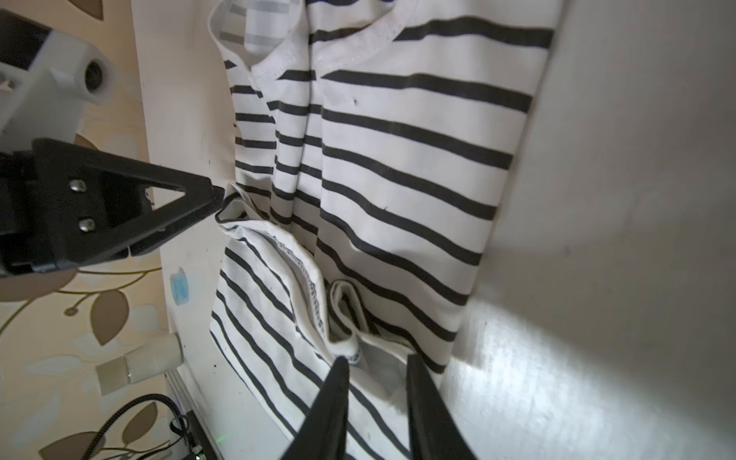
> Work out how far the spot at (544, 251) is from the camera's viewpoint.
9.4 cm
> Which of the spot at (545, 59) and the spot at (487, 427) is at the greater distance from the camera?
the spot at (487, 427)
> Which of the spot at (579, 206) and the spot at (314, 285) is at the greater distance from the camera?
the spot at (314, 285)
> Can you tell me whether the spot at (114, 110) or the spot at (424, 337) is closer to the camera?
the spot at (424, 337)
